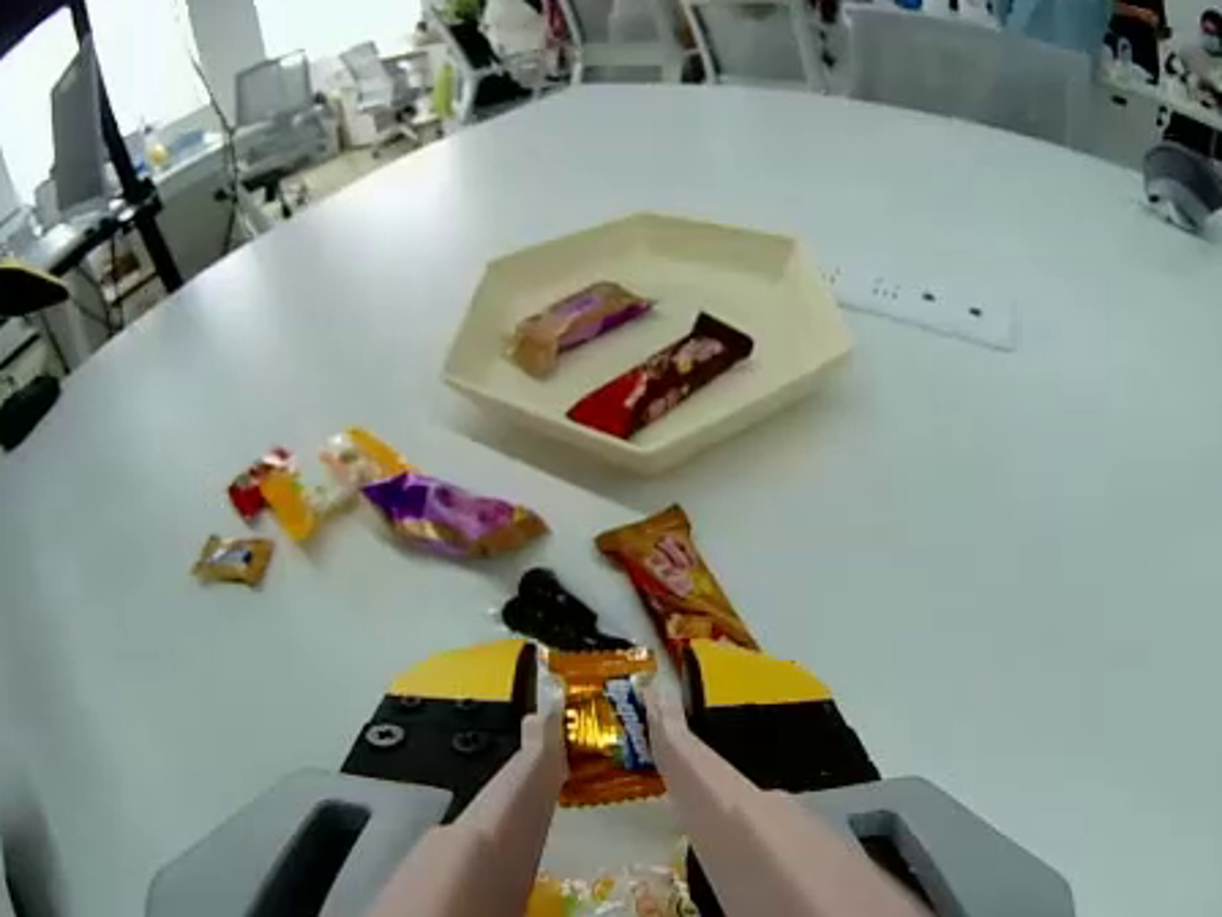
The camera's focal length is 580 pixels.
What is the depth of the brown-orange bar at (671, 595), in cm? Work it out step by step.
Actual size: about 2.6 cm
Endpoints: (648, 609), (713, 573)
Size in pixels = sqrt((713 - 648)^2 + (609 - 573)^2) = 74 px
Distance = focal length * actual size / size in pixels = 580 * 2.6 / 74 = 20.4 cm
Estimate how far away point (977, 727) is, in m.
0.138
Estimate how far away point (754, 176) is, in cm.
52.1
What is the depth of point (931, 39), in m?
0.731
